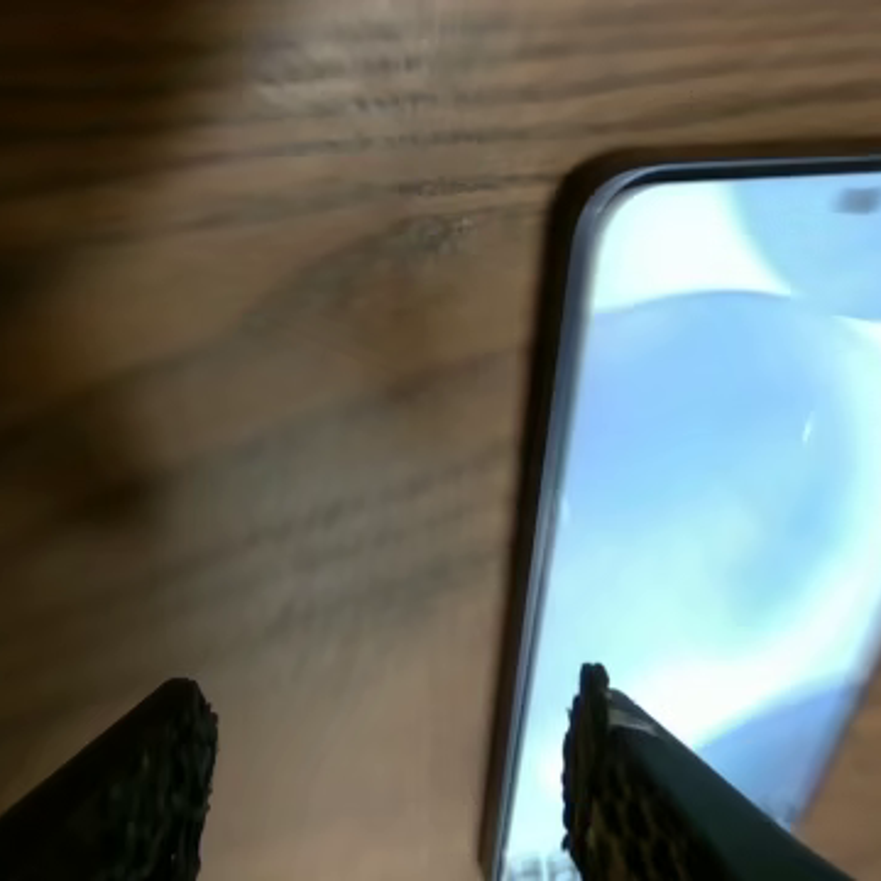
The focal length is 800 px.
Operator: Where does the phone sit, left or right, with respect to the gripper?
Robot: Right
Operator: Based on the wrist camera, what up or down move of the end effector aligns it with the phone?
Robot: Up: 4.2 cm
Operator: how far forward must the claw go to be level with the phone
Robot: 2.9 cm
